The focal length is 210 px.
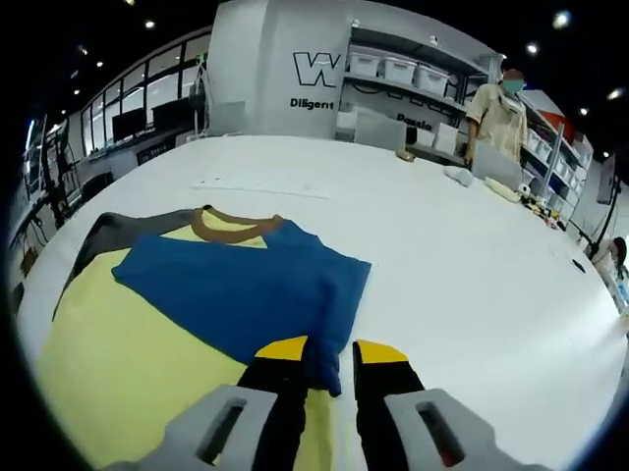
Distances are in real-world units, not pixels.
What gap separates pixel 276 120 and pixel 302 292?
2.588 metres

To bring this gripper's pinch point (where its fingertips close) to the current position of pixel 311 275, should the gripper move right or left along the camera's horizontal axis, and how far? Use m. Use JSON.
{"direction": "left", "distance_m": 0.026}

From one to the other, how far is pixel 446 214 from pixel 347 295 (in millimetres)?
328

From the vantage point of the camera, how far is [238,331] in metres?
0.150

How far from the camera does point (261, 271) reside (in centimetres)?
20.3

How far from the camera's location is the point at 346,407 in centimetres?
11.5

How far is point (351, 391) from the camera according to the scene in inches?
4.97

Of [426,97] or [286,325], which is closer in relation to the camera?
[286,325]

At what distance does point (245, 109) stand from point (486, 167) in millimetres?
2197

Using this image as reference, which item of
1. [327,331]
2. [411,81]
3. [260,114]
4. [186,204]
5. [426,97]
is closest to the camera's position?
[327,331]

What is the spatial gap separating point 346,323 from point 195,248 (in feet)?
0.628

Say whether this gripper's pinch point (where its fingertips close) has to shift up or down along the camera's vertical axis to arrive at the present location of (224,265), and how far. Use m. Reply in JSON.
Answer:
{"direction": "up", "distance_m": 0.035}

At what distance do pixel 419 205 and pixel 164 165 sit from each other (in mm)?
759

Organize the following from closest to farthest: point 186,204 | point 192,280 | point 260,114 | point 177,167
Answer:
1. point 192,280
2. point 186,204
3. point 177,167
4. point 260,114

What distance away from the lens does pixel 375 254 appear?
254 millimetres

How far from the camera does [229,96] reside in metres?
1.673

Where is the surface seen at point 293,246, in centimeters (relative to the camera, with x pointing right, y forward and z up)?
(-3.8, 23.7, -0.1)

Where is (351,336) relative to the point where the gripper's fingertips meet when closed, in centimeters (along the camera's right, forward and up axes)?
(1.0, 3.7, -2.1)

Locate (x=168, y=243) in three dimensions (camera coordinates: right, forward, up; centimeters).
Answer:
(-20.5, 21.4, 0.3)

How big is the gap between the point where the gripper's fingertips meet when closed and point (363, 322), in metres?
0.056

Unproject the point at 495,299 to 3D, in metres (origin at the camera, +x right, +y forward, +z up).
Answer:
(0.231, 0.206, -0.073)

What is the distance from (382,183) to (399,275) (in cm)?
30.5

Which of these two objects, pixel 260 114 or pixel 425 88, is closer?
pixel 425 88

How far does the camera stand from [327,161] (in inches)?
21.79

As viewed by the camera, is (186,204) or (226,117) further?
(226,117)

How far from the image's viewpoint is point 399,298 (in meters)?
0.202

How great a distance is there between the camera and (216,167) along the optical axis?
46.0cm
